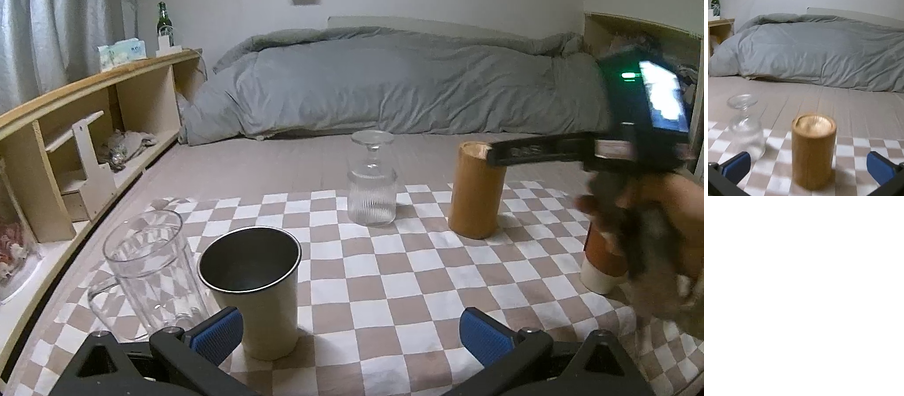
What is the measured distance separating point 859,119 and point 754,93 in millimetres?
472

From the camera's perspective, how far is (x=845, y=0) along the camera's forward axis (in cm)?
116.2

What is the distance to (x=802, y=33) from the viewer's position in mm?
1047

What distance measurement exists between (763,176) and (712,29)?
1319 mm

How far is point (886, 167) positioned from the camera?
3.76 inches

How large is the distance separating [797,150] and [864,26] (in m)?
1.088

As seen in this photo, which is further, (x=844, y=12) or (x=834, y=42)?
(x=844, y=12)

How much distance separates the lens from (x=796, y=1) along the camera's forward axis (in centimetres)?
119.9

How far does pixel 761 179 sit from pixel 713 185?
0.274m

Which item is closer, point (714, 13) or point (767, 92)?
point (767, 92)

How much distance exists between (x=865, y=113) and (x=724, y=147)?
0.531m

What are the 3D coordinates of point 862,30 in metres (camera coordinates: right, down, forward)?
(0.351, -0.427, 1.091)

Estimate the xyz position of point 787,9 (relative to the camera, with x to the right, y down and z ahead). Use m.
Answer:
(-0.134, -0.637, 1.226)

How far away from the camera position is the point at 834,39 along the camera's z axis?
3.347ft

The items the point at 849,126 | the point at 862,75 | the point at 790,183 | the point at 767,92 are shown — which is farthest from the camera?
the point at 862,75

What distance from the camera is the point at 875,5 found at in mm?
1145

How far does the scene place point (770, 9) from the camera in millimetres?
1235

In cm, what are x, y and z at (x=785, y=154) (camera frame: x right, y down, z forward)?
(-4.4, 11.7, 37.8)

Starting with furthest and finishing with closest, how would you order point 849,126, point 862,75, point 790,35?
point 790,35, point 862,75, point 849,126

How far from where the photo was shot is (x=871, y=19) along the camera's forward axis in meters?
1.173

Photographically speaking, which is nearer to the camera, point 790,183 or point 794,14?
point 790,183

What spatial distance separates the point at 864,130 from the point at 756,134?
15.35 inches

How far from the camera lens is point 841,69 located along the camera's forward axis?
0.949m
